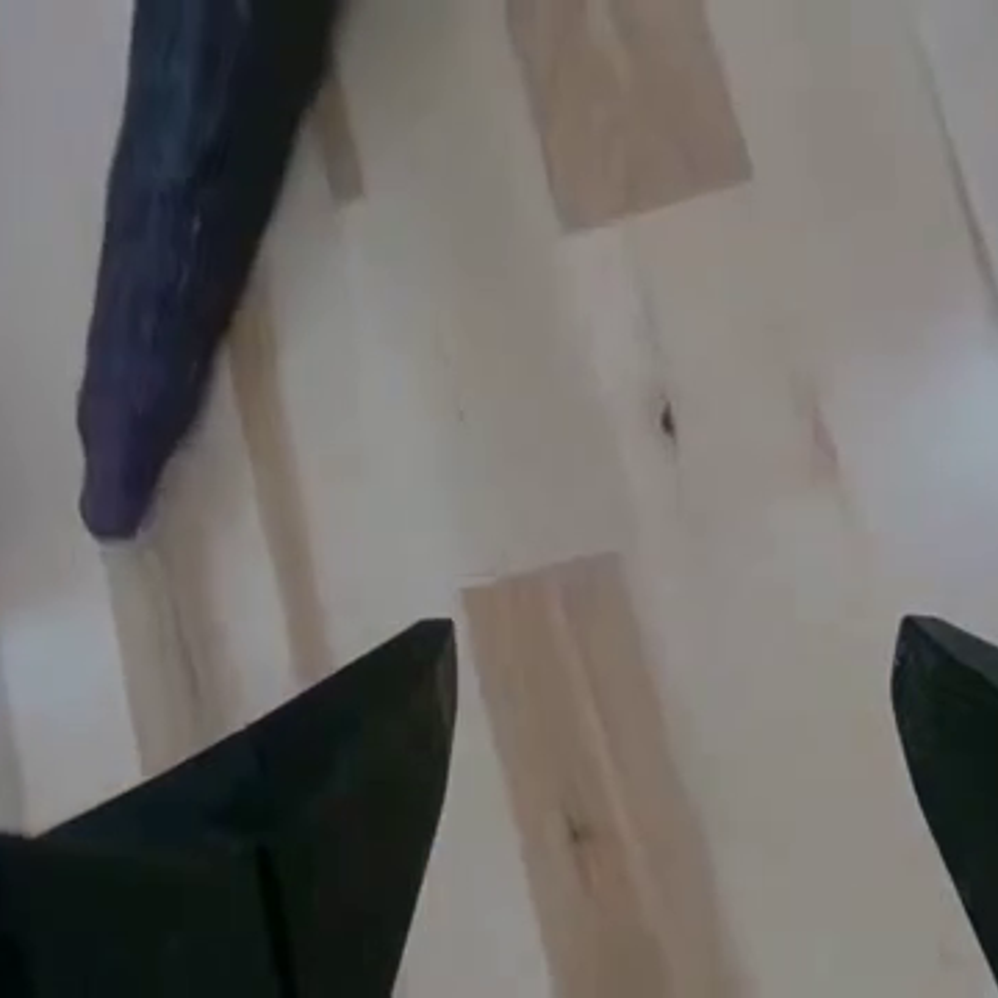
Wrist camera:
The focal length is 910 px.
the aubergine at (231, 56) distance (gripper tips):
0.17 meters
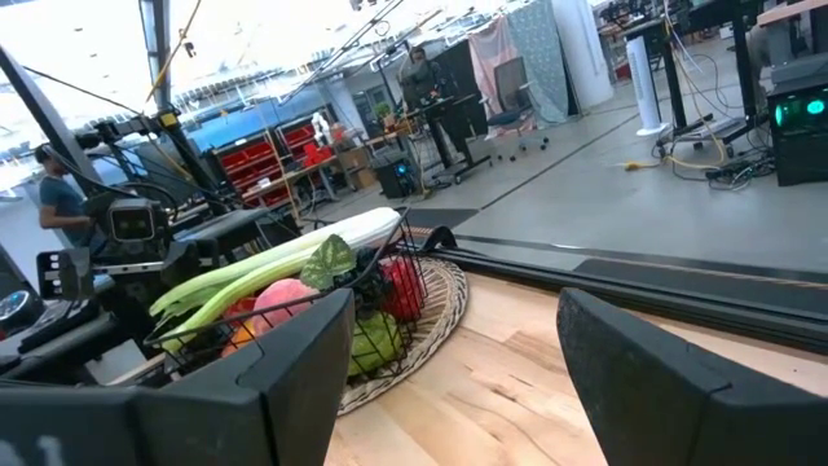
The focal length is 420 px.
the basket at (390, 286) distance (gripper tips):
0.35 meters
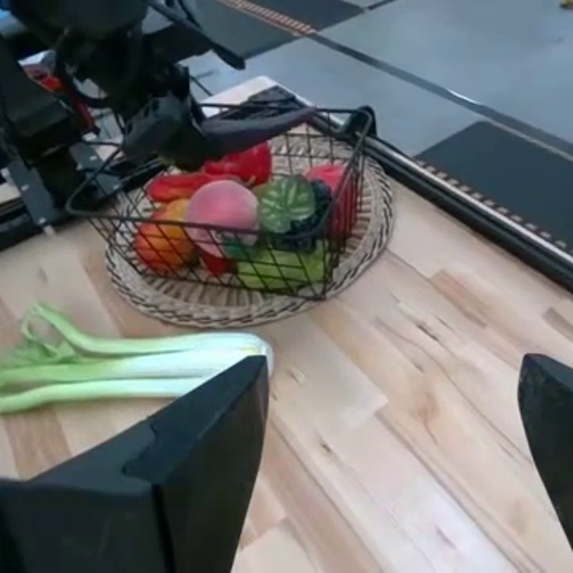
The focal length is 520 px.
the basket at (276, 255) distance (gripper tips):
0.42 meters
